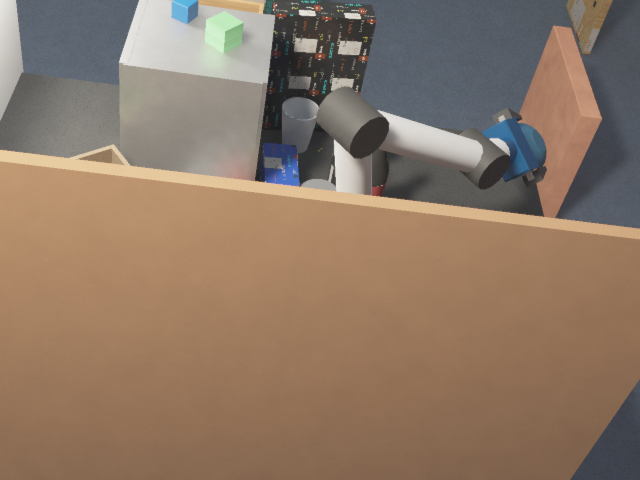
Edge to edge, the cube at 224,32 spans seven centimetres.
The overall length of the cup at 298,122 works out to ten centimetres.
In reality, the cup at 298,122 is six centimetres wide.
Judging by eye, the block at 184,10 is one hundred fifty centimetres from the camera.
